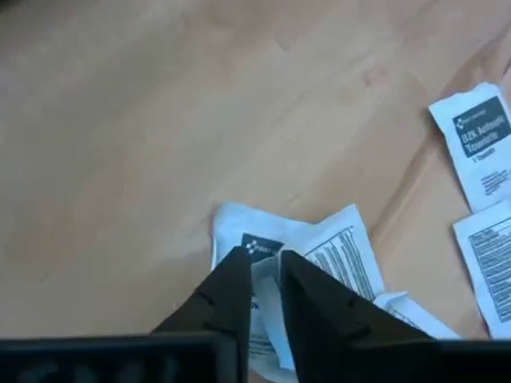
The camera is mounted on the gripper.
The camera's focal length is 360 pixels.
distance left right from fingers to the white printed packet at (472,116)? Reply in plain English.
That's 10.3 centimetres to the right.
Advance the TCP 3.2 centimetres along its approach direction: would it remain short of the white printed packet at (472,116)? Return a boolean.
True
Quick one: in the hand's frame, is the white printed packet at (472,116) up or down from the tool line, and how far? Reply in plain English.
Looks like 3.6 centimetres up.
